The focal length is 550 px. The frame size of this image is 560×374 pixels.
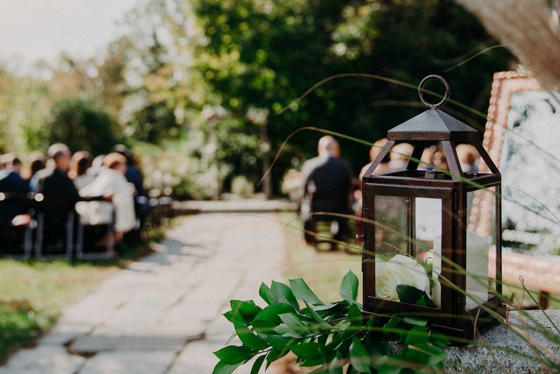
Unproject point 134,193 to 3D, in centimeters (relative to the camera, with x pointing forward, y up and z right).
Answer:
(857, -11, -228)

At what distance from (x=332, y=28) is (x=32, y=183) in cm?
873

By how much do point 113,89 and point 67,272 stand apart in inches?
1252

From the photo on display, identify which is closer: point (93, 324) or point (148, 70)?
point (93, 324)

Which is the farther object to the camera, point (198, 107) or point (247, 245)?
point (198, 107)

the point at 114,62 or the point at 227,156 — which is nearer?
the point at 227,156

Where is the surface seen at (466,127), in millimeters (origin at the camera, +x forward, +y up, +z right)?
(1455, 157, 497)

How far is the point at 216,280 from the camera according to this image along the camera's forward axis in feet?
20.5

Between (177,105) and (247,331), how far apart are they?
16401mm

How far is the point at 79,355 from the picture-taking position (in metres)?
3.77

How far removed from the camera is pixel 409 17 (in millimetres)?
14312

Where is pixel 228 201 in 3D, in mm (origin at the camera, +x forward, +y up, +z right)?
(18078, -472, -1686)

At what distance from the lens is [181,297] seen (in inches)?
214

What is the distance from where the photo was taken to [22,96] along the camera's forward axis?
28.4m

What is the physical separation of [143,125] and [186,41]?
48.9 ft

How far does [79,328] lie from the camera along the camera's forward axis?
441 cm

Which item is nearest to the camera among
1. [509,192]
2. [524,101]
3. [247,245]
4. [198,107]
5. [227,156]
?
[509,192]

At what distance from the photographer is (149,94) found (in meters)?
30.1

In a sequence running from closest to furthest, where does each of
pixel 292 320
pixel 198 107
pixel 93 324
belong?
pixel 292 320 < pixel 93 324 < pixel 198 107

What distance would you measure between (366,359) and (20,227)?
765cm

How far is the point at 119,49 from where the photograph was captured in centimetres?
3947

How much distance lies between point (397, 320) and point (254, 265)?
5.94 meters

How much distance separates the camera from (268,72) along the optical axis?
13945 millimetres
